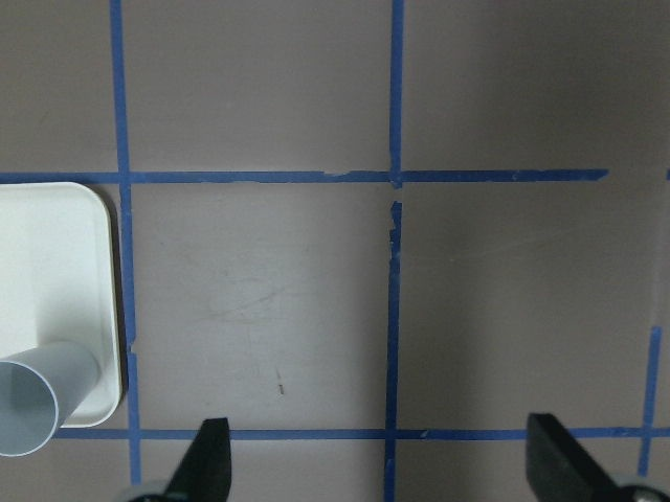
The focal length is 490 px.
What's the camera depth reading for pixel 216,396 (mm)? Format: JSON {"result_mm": 458}
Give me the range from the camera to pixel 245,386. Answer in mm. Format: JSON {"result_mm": 456}
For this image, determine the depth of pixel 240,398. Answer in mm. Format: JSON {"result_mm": 458}
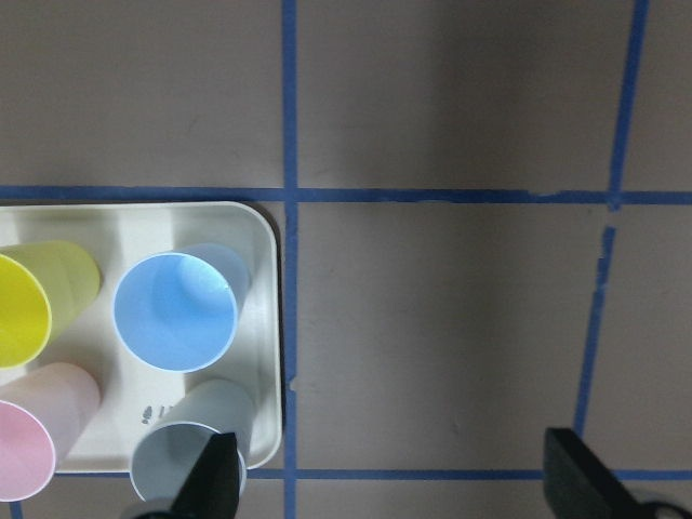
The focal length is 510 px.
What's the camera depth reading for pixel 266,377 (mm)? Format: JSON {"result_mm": 408}
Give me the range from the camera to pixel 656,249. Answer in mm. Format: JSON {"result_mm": 385}
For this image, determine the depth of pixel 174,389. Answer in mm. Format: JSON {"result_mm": 410}
